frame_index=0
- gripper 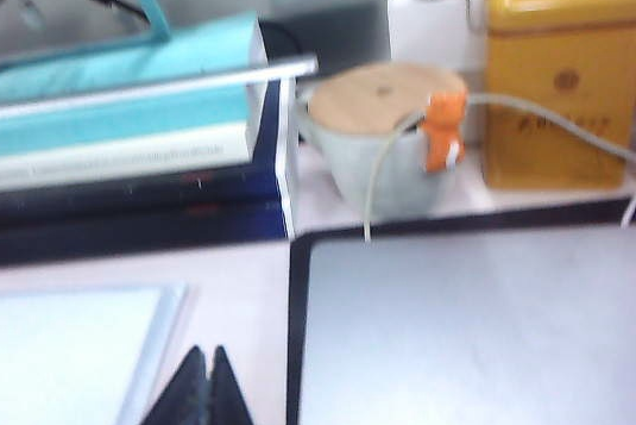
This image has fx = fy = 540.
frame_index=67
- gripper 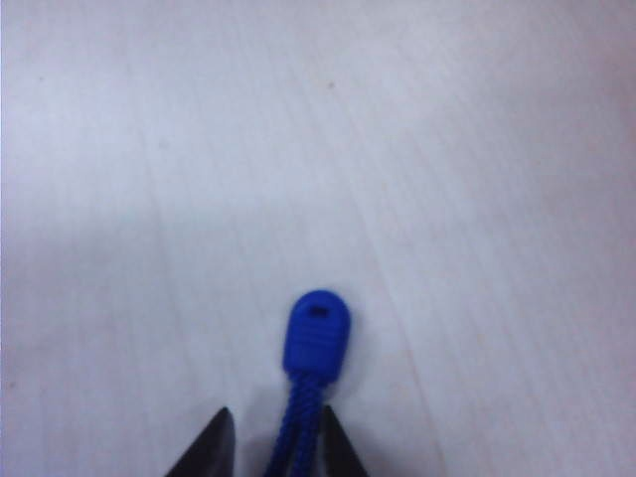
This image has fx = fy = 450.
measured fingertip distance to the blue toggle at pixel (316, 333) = 1.9 cm
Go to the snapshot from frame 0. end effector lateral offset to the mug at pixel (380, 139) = Right by 7.5 cm
